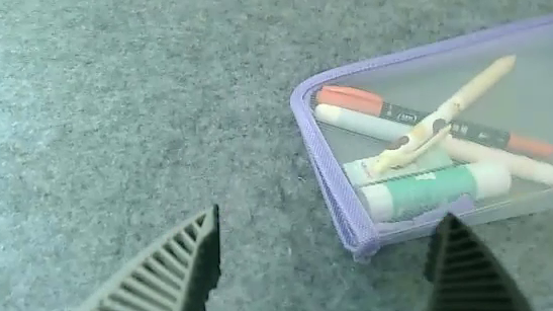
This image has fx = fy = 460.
Out of the white pen at (434, 128) and the green glue stick, the one further from the camera is the white pen.
The green glue stick is approximately 17 mm in width.
